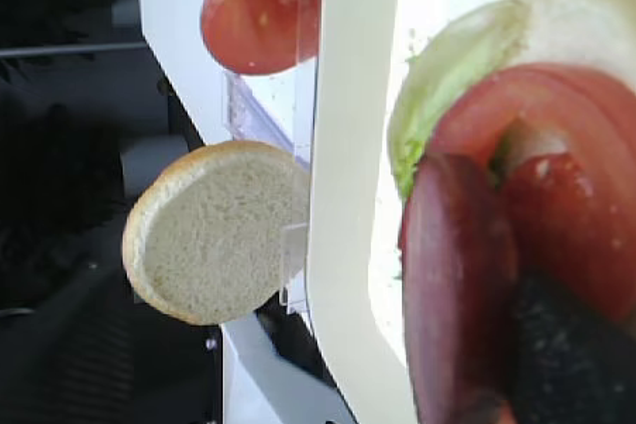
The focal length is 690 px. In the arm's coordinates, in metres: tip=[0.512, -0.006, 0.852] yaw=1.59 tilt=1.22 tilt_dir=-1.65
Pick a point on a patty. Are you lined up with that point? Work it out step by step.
Patty: pixel (454, 306)
Spot straight below the gripper: (431, 298)
Gap right in the image ≈ 0.009 m
Gap up in the image ≈ 0.003 m
Image right, in the arm's axes = (cos(yaw), sin(yaw)) = (cos(1.59), sin(1.59)) = (-0.019, 1.000)
Image up, in the arm's axes = (-sin(yaw), cos(yaw)) = (-1.000, -0.019)
Move = gap right · image right + gap up · image up = 0.009 · (-0.019, 1.000) + 0.003 · (-1.000, -0.019) = (-0.003, 0.009) m
New position = tip + move = (0.512, -0.006) + (-0.003, 0.009) = (0.509, 0.003) m
Distance to move = √((-0.003)² + 0.009²) = 0.009 m
Lined up (within 0.02 m)? 0.009 < 0.02, so yes
